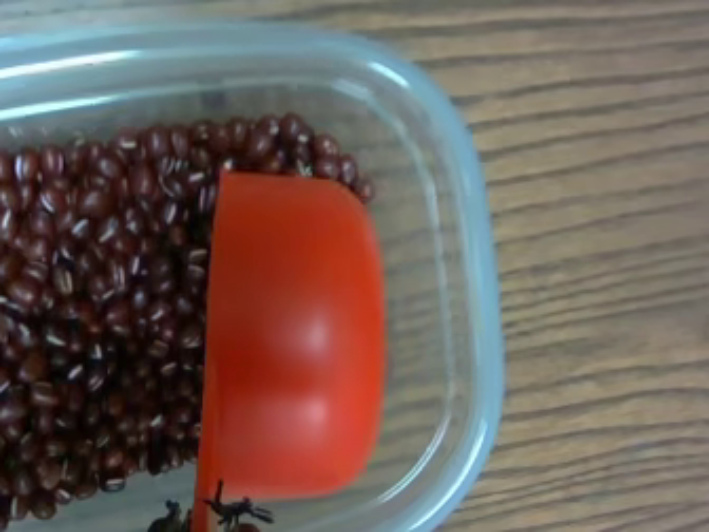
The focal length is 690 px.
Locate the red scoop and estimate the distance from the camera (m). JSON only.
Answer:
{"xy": [290, 330], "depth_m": 0.106}

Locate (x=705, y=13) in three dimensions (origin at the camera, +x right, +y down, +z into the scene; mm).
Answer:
(116, -85, 262)

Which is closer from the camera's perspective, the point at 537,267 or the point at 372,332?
the point at 372,332

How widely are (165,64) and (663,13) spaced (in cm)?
19.5

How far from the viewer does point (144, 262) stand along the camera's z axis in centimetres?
15.7

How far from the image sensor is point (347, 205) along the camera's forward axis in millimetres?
121

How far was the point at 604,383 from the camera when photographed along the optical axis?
26.0 centimetres

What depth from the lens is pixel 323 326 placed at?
0.352 feet

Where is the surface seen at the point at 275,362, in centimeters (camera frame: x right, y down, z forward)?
(-1.2, 1.5, 10.5)

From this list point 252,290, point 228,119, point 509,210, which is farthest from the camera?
point 509,210

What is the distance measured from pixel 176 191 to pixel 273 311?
0.066 metres

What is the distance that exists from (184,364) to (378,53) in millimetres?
86

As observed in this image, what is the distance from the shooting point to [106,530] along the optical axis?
196 millimetres

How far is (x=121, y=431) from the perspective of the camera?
0.162 metres

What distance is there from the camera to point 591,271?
0.254 m

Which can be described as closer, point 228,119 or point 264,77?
point 264,77

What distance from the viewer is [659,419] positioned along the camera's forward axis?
0.270 m

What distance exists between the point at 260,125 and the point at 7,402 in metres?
0.087
